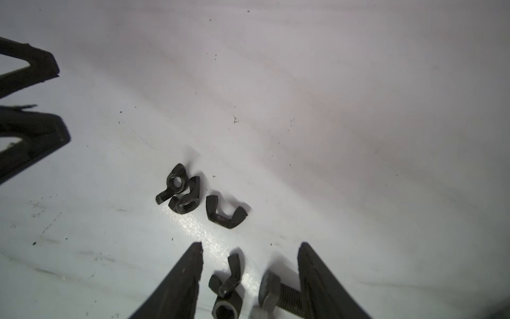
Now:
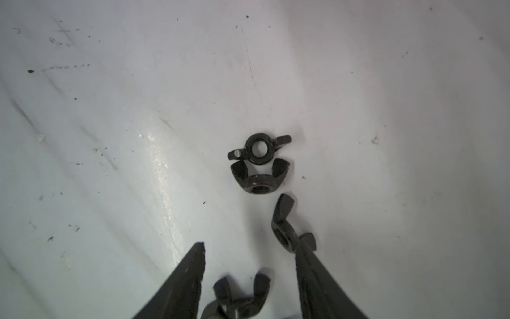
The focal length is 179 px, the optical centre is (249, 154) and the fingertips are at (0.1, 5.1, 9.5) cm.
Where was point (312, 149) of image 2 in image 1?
[206, 155]
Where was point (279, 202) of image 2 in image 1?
[205, 204]
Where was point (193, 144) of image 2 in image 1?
[142, 209]
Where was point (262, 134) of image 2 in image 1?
[171, 173]
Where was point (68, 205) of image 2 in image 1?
[103, 305]
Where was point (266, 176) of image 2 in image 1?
[186, 195]
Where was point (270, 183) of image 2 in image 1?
[192, 198]
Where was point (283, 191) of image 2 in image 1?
[207, 194]
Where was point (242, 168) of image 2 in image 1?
[173, 201]
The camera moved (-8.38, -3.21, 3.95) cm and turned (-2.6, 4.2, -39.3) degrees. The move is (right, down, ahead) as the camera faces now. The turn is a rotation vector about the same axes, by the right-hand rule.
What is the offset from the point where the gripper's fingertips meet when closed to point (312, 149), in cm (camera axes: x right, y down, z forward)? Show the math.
In image 1: (206, 155)
Lens distortion: small
With the camera's turn undone = (206, 155) rotated by (2.6, -4.2, 39.3) degrees = (205, 115)
Parallax in x = 205 − 312 = -107 px
Pixels from centre = 205 − 249 = -44 px
Depth = (focal length × move right − pixels from centre × move ahead) / parallax = (179 × (-8.38) − (-44) × 3.95) / (-107) = (-1500.02 − (-173.8)) / (-107) = -1326.22 / (-107) = 12.4 cm
Right of the camera = (x − centre x) × depth / focal length = (312 − 249) × 12.4 / 179 = 4.4 cm
Down from the camera = (y − centre y) × depth / focal length = (149 − 154) × 12.4 / 179 = -0.3 cm
From the fingertips = (right, down, depth) − fingertips = (4.4, -0.3, 12.4) − (0.1, 5.1, 9.5) = (4.3, -5.4, 2.9) cm
Between the fingers? no
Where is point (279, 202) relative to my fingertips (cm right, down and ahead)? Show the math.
In image 1: (205, 204)
Lens distortion: small
With the camera's turn undone = (205, 204) rotated by (2.6, -4.2, 39.3) degrees = (172, 153)
Parallax in x = 172 − 279 = -107 px
Pixels from centre = 172 − 249 = -77 px
Depth = (focal length × move right − pixels from centre × move ahead) / parallax = (179 × (-8.38) − (-77) × 3.95) / (-107) = (-1500.02 − (-304.15)) / (-107) = -1195.87 / (-107) = 11.2 cm
Right of the camera ≈ 1.9 cm
Down from the camera ≈ 2.8 cm
From the fingertips = (right, down, depth) − fingertips = (1.9, 2.8, 11.2) − (0.1, 5.1, 9.5) = (1.8, -2.3, 1.7) cm
Between the fingers? no
